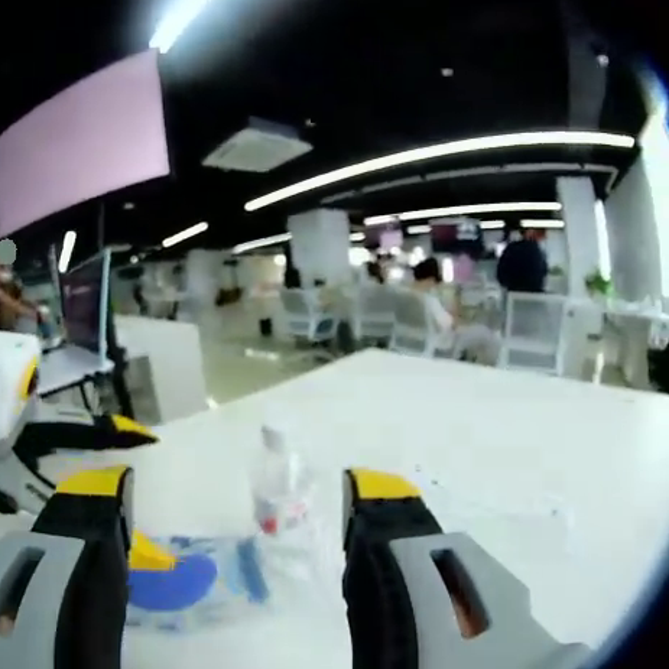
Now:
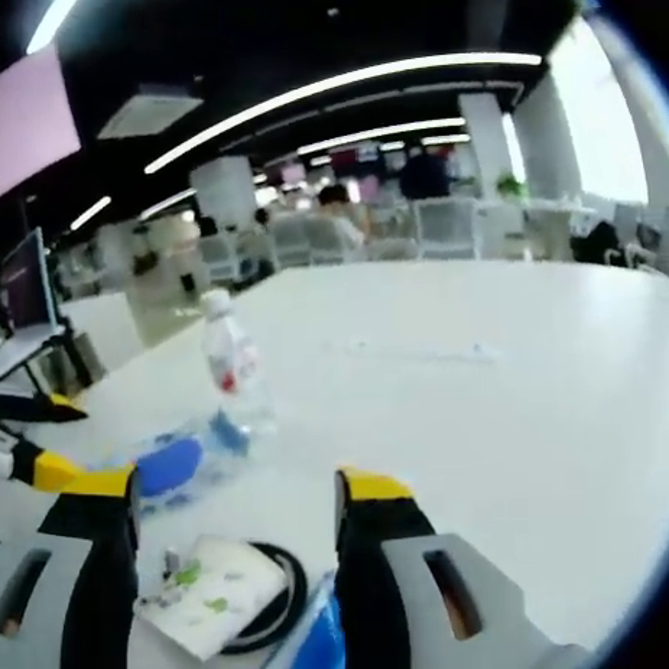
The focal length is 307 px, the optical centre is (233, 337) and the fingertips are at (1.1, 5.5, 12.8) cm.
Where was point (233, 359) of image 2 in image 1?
[280, 507]
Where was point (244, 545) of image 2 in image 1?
out of view
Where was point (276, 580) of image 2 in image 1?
out of view
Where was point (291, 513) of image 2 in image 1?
out of view
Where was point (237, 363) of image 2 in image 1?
[284, 512]
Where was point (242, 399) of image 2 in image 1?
[279, 541]
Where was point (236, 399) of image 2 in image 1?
[273, 540]
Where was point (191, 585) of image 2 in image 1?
out of view
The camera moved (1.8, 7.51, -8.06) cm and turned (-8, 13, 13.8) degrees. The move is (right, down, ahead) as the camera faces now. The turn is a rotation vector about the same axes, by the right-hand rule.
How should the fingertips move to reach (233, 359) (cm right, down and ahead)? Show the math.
In image 1: (280, 507)
Lens distortion: too large to triangulate
Depth by eye ≈ 33.1 cm
Right of the camera = (x - centre x) × depth / focal length = (233 - 233) × 33.1 / 307 = 0.0 cm
Down from the camera = (y - centre y) × depth / focal length = (359 - 337) × 33.1 / 307 = 2.4 cm
Offset = (right, down, depth) - fingertips = (0.0, 2.4, 33.1) - (1.1, 5.5, 12.8) = (-1.1, -3.1, 20.3) cm
Is that point where the fingertips would close? no
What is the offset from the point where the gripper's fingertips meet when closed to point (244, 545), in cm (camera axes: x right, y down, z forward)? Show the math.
In image 1: out of view, so can't triangulate
Depth by eye ≈ 16.2 cm
Right of the camera ≈ 0.7 cm
Down from the camera ≈ 13.2 cm
Offset = (right, down, depth) - fingertips = (0.7, 13.2, 16.2) - (1.1, 5.5, 12.8) = (-0.4, 7.7, 3.4) cm
Is that point where the fingertips would close? no
